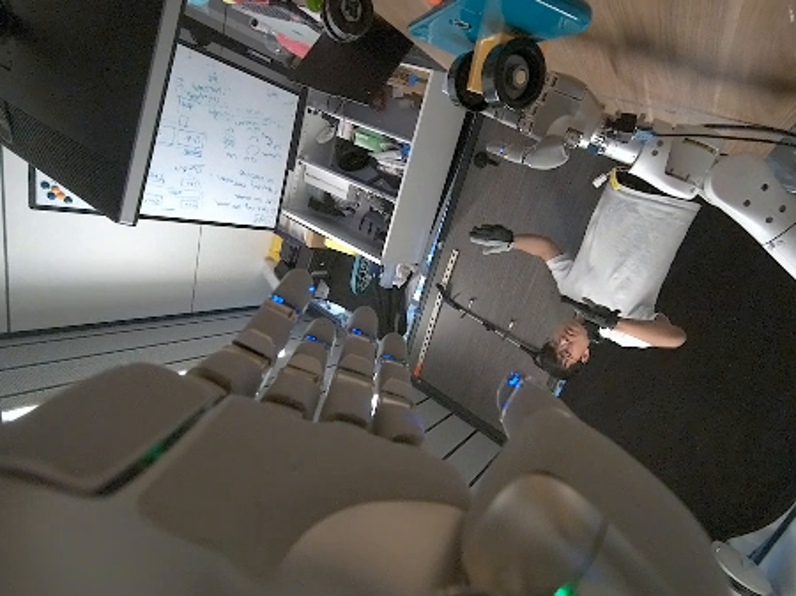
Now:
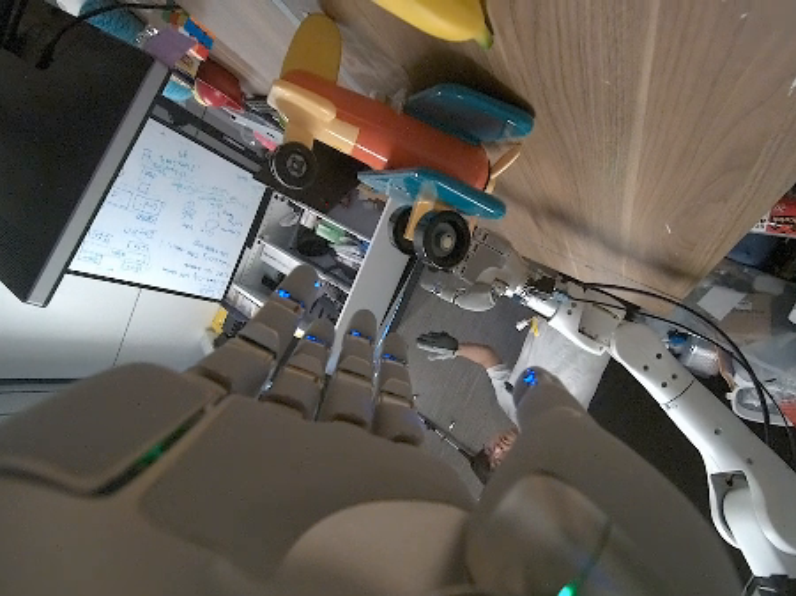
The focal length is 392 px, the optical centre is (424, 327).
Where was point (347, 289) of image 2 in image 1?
[393, 198]
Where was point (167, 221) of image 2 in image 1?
[211, 153]
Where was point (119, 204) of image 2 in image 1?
[166, 141]
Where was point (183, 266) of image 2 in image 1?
[234, 197]
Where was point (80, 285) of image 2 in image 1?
[149, 226]
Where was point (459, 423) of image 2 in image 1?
[518, 321]
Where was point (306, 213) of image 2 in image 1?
[342, 123]
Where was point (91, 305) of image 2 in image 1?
[162, 245]
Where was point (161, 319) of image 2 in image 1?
[225, 253]
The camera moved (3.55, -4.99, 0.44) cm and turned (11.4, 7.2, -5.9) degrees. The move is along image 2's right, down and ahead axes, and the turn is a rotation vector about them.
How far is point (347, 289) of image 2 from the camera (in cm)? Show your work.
Same point in image 1: (393, 198)
Lens distortion: small, but non-square pixels can throw off triangulation
Estimated depth ≈ 221.4 cm
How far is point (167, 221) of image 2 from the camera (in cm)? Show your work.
Same point in image 1: (211, 153)
Lens distortion: small, but non-square pixels can throw off triangulation
Estimated depth ≈ 198.8 cm
